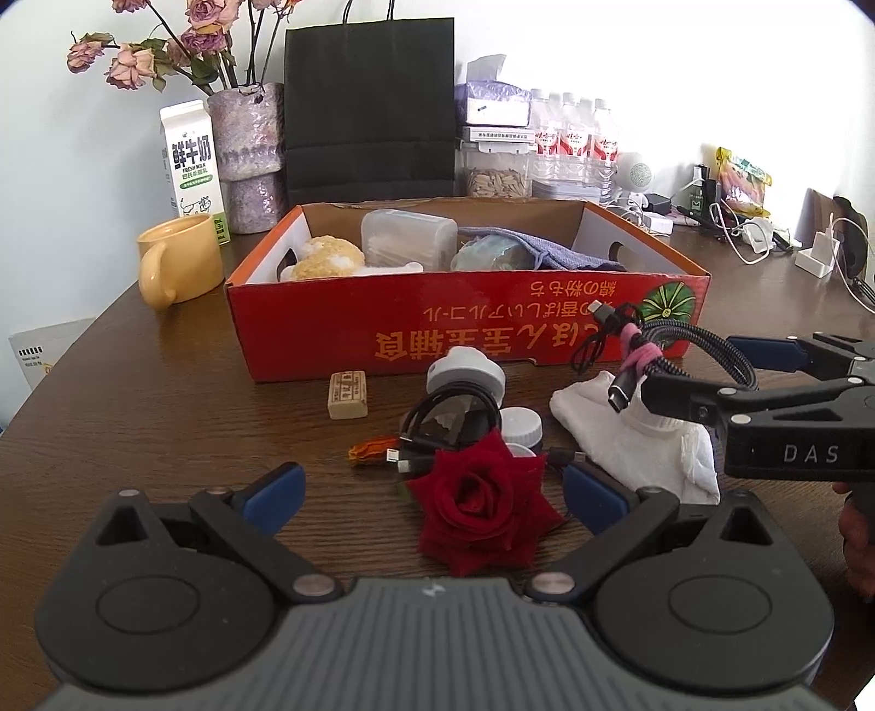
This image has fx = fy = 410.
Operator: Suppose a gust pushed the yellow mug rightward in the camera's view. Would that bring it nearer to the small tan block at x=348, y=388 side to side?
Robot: yes
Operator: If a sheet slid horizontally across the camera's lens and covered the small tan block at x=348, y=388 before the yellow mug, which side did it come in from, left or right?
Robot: right
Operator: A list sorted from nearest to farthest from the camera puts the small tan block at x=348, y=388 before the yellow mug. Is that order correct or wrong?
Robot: correct
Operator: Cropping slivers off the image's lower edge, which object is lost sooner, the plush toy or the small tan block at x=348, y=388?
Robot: the small tan block
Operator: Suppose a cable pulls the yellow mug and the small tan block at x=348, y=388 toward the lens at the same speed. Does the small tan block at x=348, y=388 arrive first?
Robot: yes
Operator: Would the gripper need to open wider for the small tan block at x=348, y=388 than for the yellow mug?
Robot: no
